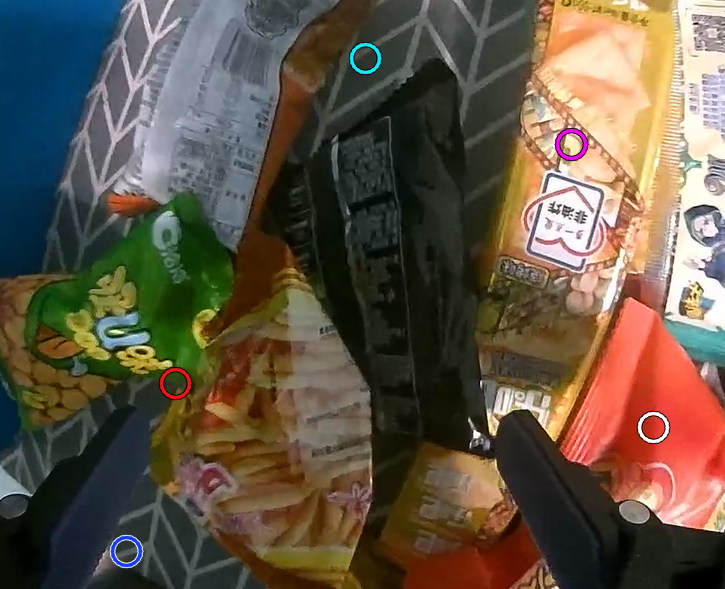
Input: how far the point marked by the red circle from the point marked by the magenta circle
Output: approximately 18.7 cm
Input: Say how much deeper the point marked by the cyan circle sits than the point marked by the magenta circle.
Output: approximately 7.5 cm
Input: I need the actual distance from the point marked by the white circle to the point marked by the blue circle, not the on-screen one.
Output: approximately 26.2 cm
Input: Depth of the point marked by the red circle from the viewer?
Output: approximately 19.9 cm
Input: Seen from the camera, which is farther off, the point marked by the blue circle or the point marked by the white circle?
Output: the point marked by the blue circle
